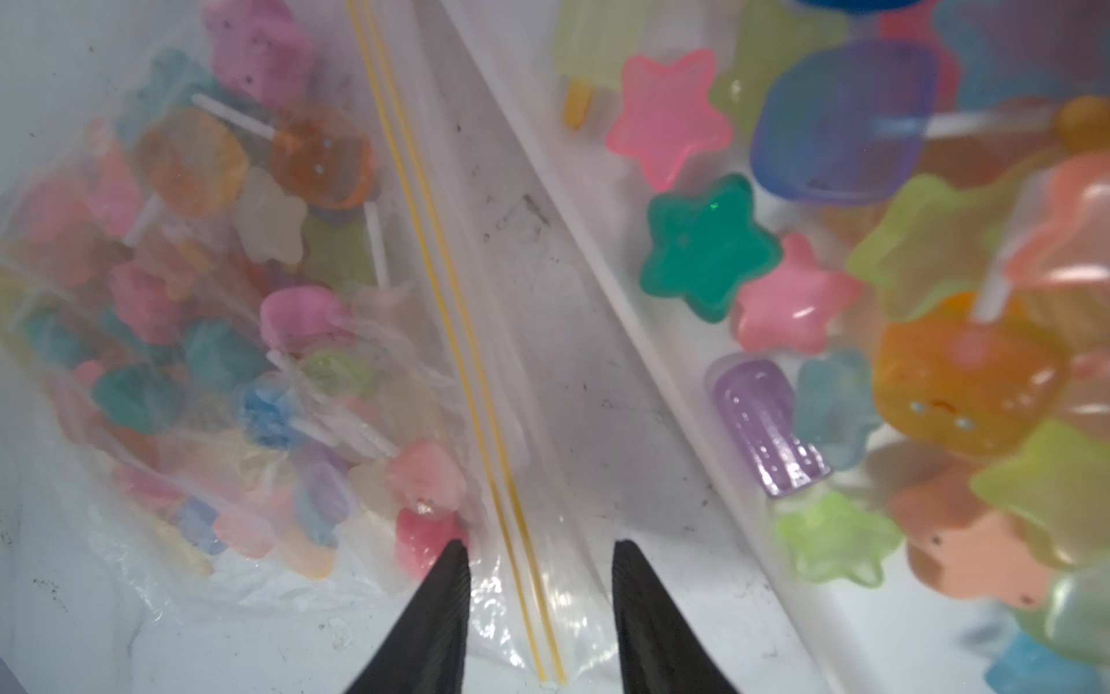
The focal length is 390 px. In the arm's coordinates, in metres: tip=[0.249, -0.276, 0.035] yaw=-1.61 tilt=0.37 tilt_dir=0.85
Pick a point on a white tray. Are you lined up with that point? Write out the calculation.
White tray: at (888, 639)
Spot straight below the gripper: (562, 521)
Gap right in the picture ≈ 0.078 m
Gap up in the picture ≈ -0.012 m
Picture right, in the arm's axes = (cos(yaw), sin(yaw)) = (cos(-1.61), sin(-1.61)) = (-0.039, -0.999)
Picture up, in the arm's axes = (-sin(yaw), cos(yaw)) = (0.999, -0.039)
Move = gap right × picture right + gap up × picture up = 0.078 × (-0.039, -0.999) + (-0.012) × (0.999, -0.039) = (-0.015, -0.077) m
New position = tip + move = (0.249, -0.276) + (-0.015, -0.077) = (0.234, -0.353) m
Distance to move = √((-0.015)² + (-0.077)²) = 0.078 m
Lined up (within 0.02 m)? 0.078 ≥ 0.02, so no
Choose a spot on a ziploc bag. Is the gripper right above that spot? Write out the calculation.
Ziploc bag: at (256, 331)
Spot straight below the gripper: (562, 521)
Gap right in the picture ≈ -0.080 m
Gap up in the picture ≈ 0.050 m
Picture right, in the arm's axes = (cos(yaw), sin(yaw)) = (cos(-1.61), sin(-1.61)) = (-0.039, -0.999)
Picture up, in the arm's axes = (-sin(yaw), cos(yaw)) = (0.999, -0.039)
Move = gap right × picture right + gap up × picture up = -0.080 × (-0.039, -0.999) + 0.050 × (0.999, -0.039) = (0.053, 0.078) m
New position = tip + move = (0.249, -0.276) + (0.053, 0.078) = (0.302, -0.198) m
Distance to move = √(0.053² + 0.078²) = 0.094 m
Lined up (within 0.02 m)? 0.094 ≥ 0.02, so no
